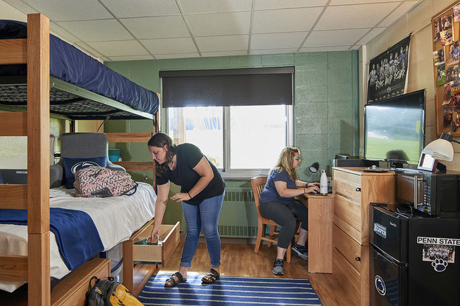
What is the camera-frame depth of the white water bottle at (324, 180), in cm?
325.0
